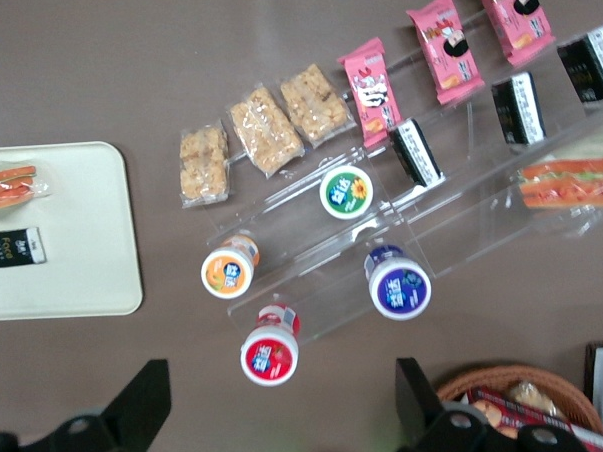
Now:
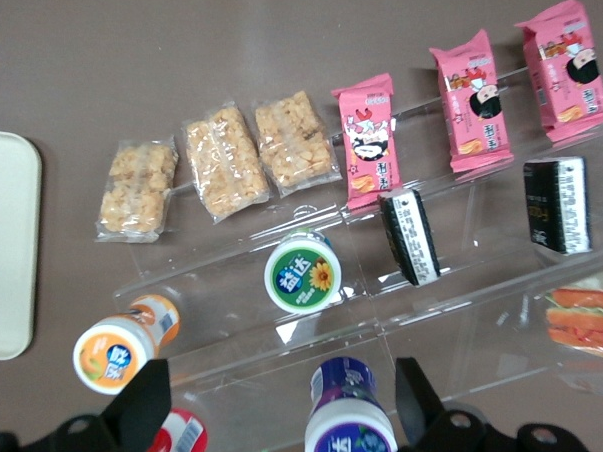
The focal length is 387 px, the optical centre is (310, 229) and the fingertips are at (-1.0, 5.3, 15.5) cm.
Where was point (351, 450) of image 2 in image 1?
[400, 286]
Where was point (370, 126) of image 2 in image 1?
[371, 80]
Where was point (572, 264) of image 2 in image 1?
[534, 150]
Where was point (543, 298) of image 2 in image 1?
[516, 178]
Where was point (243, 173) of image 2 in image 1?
[282, 135]
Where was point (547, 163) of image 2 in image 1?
[505, 81]
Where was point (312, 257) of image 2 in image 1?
[351, 176]
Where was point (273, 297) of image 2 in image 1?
[329, 209]
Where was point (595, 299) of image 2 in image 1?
[548, 167]
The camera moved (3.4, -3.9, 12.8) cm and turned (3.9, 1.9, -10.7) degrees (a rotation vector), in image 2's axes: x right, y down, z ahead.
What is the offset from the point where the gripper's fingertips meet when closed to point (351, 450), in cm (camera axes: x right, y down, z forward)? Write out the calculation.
In image 1: (400, 286)
Lens distortion: small
Without the rotation = (400, 286) rotated by (-3.9, -1.9, 10.7) degrees = (373, 327)
Disparity in y = 327 − 450 = -123 px
Pixels from centre = 327 − 229 = 98 px
Depth = (focal length × move down − pixels from centre × move ahead) / disparity = (387 × (-3.9) − 98 × 12.8) / (-123) = (-1509.3 − 1254.4) / (-123) = -2763.7 / (-123) = 22.5 cm
Right of the camera = (x − centre x) × depth / focal length = (351 − 310) × 22.5 / 387 = 2.4 cm
Down from the camera = (y − centre y) × depth / focal length = (450 − 229) × 22.5 / 387 = 12.8 cm
Offset = (right, down, depth) − fingertips = (2.4, 12.8, 22.5) − (-1.0, 5.3, 15.5) = (3.4, 7.5, 7.0) cm
If I closed now, would that point be between the fingertips? no
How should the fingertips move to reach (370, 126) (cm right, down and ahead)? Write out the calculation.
In image 1: (371, 80)
Lens distortion: small, but the shift is too small to rely on once the turn is undone
Depth by eye ≈ 36.3 cm
Right of the camera = (x − centre x) × depth / focal length = (370 − 310) × 36.3 / 387 = 5.6 cm
Down from the camera = (y − centre y) × depth / focal length = (126 − 229) × 36.3 / 387 = -9.7 cm
Offset = (right, down, depth) − fingertips = (5.6, -9.7, 36.3) − (-1.0, 5.3, 15.5) = (6.6, -15.0, 20.8) cm
If I closed now, would that point be between the fingertips? no
